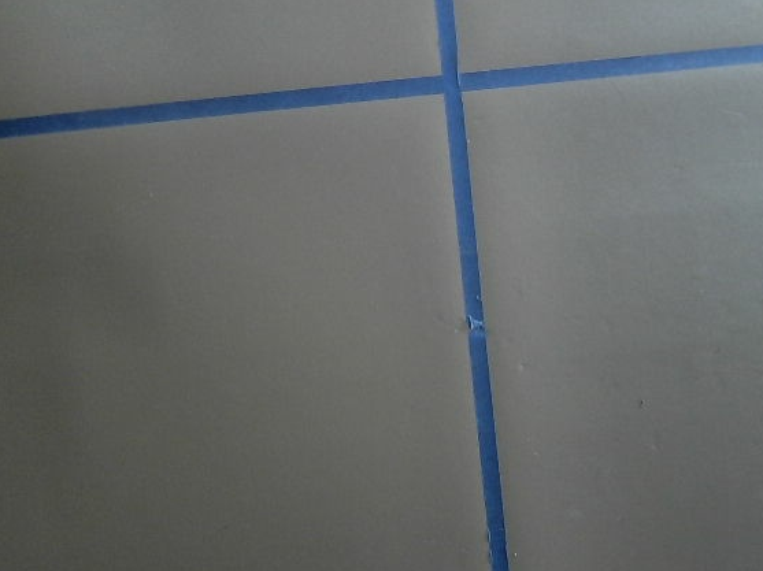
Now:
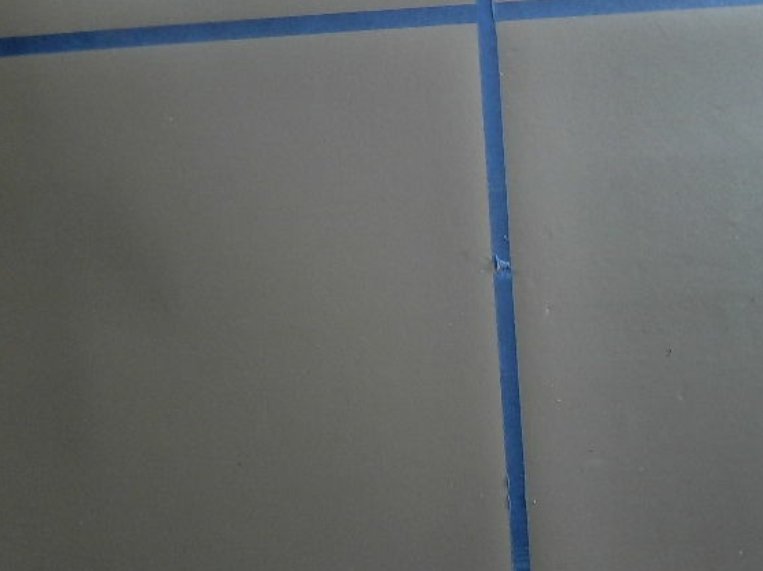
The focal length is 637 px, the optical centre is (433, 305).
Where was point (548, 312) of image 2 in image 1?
[522, 369]
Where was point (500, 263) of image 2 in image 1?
[474, 323]
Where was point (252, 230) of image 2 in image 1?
[233, 298]
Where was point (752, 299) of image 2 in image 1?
[719, 349]
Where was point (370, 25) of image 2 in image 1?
[341, 99]
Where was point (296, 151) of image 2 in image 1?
[273, 221]
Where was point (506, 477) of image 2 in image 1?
[486, 530]
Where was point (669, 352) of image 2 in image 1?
[640, 403]
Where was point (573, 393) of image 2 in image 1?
[549, 446]
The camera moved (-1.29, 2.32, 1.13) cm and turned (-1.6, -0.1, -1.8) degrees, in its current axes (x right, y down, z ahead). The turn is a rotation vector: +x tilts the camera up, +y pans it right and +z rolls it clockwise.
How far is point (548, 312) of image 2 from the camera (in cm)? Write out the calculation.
In image 1: (522, 369)
Lens distortion: small
With the camera's turn undone = (522, 369) rotated by (1.6, 0.1, 1.8) degrees = (521, 354)
Parallax in y = 354 − 312 = 42 px
Pixels from centre = 354 − 305 = 49 px
Depth = (focal length × move down − pixels from centre × move ahead) / parallax = (637 × 2.32 − 49 × 1.13) / 42 = (1477.84 − 55.37) / 42 = 1422.47 / 42 = 33.9 cm
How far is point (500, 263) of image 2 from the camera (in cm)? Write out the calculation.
In image 1: (474, 323)
Lens distortion: small
With the camera's turn undone = (474, 323) rotated by (1.6, 0.1, 1.8) degrees = (475, 307)
Parallax in y = 307 − 263 = 44 px
Pixels from centre = 307 − 305 = 2 px
Depth = (focal length × move down − pixels from centre × move ahead) / parallax = (637 × 2.32 − 2 × 1.13) / 44 = (1477.84 − 2.26) / 44 = 1475.58 / 44 = 33.5 cm
